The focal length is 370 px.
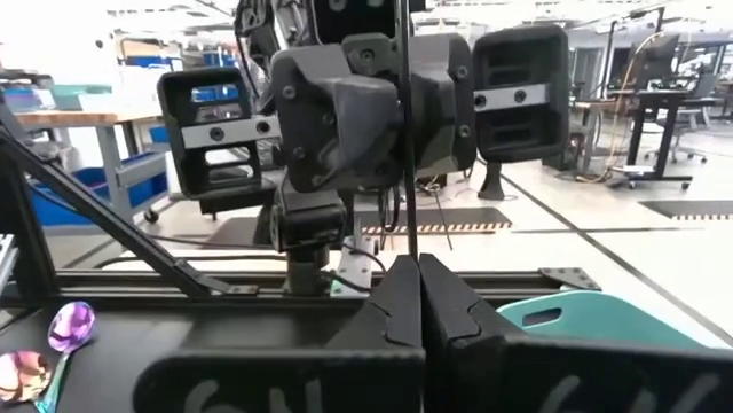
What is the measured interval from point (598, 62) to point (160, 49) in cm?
517.3

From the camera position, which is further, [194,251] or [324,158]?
[194,251]

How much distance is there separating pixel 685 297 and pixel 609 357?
8.747 ft

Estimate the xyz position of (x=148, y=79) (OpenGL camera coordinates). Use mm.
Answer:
(-1301, 751, -2140)

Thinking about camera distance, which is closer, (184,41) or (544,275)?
(544,275)

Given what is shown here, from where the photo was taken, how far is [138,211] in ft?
6.777

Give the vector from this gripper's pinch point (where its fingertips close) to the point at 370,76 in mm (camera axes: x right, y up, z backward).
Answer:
(-11, 78, -58)

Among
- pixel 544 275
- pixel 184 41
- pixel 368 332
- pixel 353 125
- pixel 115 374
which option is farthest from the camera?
pixel 184 41

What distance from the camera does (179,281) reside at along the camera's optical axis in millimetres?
471

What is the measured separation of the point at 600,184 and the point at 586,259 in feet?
7.593

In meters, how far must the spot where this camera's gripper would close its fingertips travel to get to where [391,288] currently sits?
0.028

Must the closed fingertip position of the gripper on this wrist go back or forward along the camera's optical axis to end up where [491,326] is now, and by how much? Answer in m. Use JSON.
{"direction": "back", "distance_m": 0.044}

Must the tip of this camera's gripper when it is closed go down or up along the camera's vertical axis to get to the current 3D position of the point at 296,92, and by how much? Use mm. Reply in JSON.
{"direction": "up", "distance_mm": 68}

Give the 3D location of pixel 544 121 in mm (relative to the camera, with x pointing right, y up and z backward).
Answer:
(88, 45, -189)

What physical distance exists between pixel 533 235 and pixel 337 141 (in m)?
3.013

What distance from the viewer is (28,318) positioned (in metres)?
0.469

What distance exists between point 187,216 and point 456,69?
10.879 feet

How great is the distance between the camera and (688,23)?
4.117m

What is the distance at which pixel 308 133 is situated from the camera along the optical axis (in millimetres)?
153

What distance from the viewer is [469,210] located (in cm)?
346.6

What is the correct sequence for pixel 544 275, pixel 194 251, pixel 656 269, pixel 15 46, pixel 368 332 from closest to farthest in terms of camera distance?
pixel 368 332 → pixel 544 275 → pixel 194 251 → pixel 656 269 → pixel 15 46

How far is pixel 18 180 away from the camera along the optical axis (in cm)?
43.8

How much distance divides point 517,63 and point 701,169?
19.047 feet

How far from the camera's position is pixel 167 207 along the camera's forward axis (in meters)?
3.311

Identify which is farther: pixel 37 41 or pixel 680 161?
pixel 680 161

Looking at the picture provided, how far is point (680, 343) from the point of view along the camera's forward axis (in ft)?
0.987

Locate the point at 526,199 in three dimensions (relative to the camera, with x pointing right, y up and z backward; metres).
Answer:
(1.556, 0.105, -3.761)
